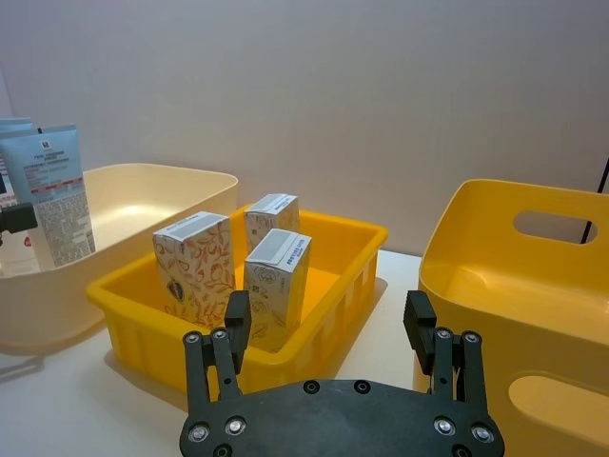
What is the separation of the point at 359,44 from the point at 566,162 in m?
0.271

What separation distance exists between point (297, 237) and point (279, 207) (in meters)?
0.075

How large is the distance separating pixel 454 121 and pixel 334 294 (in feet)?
0.906

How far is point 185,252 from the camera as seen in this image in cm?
29.9

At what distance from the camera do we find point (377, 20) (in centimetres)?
42.9

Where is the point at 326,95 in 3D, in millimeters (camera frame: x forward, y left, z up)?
(482, -27, 171)

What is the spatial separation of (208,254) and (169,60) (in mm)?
375

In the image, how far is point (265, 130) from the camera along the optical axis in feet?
1.751

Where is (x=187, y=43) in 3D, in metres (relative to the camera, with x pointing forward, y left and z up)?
(0.531, 0.169, 0.265)

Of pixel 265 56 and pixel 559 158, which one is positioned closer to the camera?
pixel 559 158

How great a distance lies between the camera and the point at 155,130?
612 mm

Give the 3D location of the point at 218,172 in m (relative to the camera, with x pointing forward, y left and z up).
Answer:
(0.576, 0.135, 0.086)

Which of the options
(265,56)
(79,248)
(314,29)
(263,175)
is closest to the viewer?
(79,248)

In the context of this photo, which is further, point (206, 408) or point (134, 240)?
point (134, 240)

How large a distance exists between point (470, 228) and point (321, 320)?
0.273 meters

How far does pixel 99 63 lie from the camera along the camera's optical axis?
60.5 cm

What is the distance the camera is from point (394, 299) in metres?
0.412

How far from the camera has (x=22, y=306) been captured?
299 millimetres

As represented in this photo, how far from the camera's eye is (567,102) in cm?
38.9

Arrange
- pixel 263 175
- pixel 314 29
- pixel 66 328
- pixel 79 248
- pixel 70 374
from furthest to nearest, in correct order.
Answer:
pixel 263 175 > pixel 314 29 > pixel 79 248 > pixel 66 328 > pixel 70 374

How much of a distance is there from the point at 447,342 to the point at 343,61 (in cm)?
40.1

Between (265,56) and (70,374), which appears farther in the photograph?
(265,56)

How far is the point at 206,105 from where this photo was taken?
1.826ft
